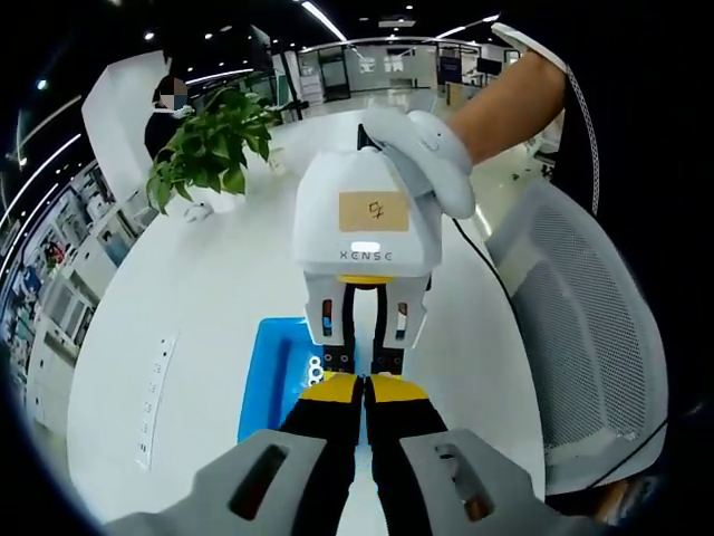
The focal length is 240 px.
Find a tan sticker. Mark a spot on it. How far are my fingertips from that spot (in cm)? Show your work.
Where the fingertips would meet: pixel (368, 378), depth ≈ 11.6 cm
Tan sticker: pixel (365, 211), depth ≈ 8.5 cm
Ahead = object depth − fingertip depth = 8.5 − 11.6 = -3.1 cm
Right of the fingertips ≈ -0.2 cm
Down from the fingertips ≈ -7.9 cm
Distance = √(ahead² + right² + down²) = √((-3.1)² + (-0.2)² + (-7.9)²) = 8.5 cm
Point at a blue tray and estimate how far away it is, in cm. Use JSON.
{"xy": [283, 348], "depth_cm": 29.8}
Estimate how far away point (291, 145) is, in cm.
94.7
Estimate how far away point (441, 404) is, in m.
0.229
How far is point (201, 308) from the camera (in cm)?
36.8
